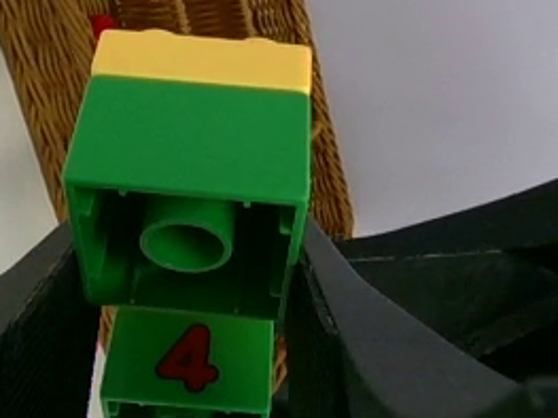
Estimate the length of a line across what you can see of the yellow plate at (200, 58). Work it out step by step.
True size ≈ 3.0 cm
Opposite edges: (97, 51), (311, 68)
Apparent size = sqrt((311 - 97)^2 + (68 - 51)^2) = 215 px
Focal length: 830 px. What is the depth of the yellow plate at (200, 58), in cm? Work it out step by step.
Depth = focal length * true size / apparent size = 830 * 3.0 / 215 = 11.6 cm
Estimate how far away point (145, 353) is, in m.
0.142
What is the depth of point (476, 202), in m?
0.813
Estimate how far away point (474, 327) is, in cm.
18.8
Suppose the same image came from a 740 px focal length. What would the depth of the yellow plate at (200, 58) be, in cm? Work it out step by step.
Depth = focal length * true size / apparent size = 740 * 3.0 / 215 = 10.3 cm
